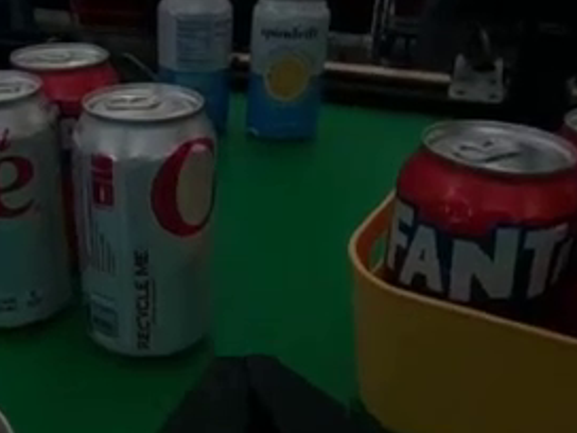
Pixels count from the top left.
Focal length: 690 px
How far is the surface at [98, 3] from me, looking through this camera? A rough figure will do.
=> 3.36 m or so.
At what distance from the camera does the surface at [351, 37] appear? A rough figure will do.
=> About 3.88 m.
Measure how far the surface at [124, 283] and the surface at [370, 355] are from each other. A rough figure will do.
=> Estimated: 0.12 m.
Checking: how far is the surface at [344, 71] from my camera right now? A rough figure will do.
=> I'd say 0.82 m.
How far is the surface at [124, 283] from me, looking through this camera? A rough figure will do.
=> About 0.31 m from the camera.
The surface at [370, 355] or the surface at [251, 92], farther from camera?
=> The surface at [251, 92] is deeper.
